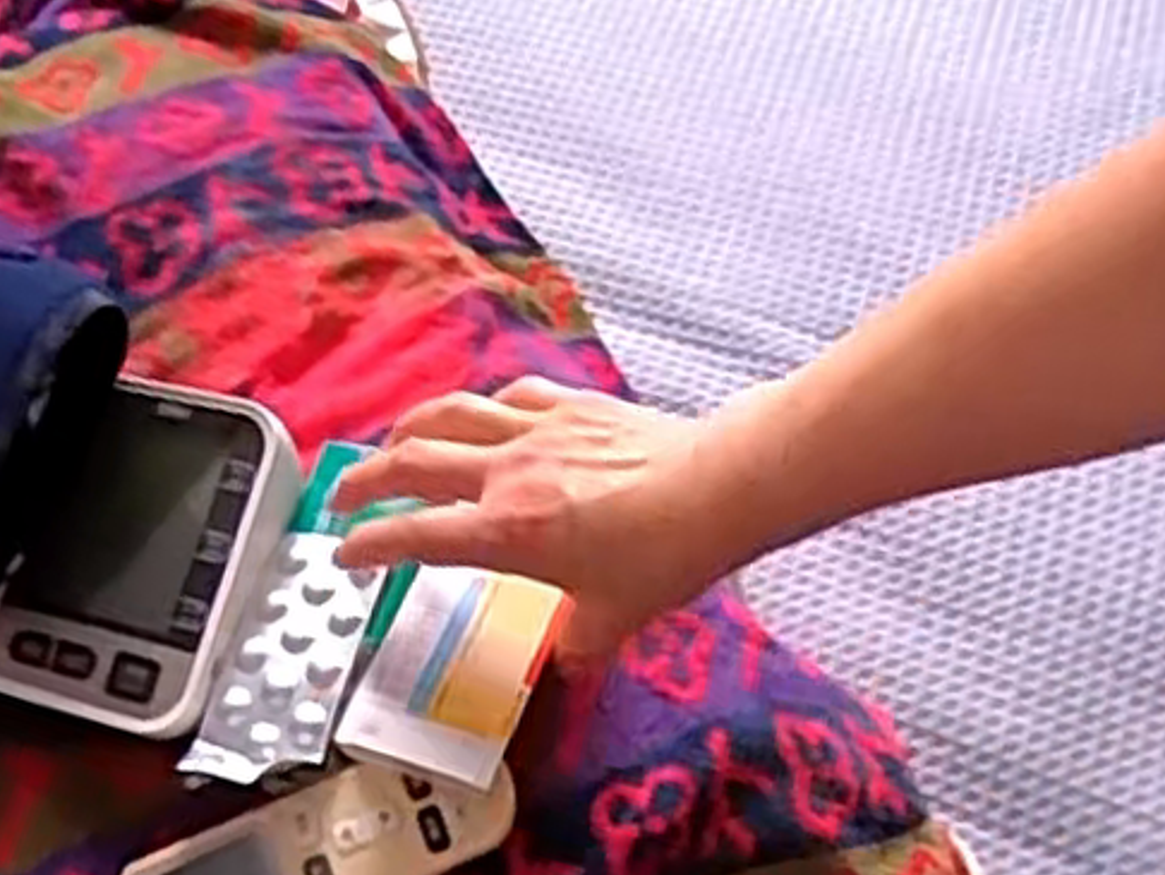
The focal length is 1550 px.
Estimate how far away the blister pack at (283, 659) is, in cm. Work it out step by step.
Opposite edges: (339, 537), (234, 785)
Real size ≈ 11.0 cm
Apparent size = √((339 - 234)² + (785 - 537)²) = 269 px
Distance from the camera = focal length × real size / apparent size = 1550 × 11.0 / 269 = 63.4 cm
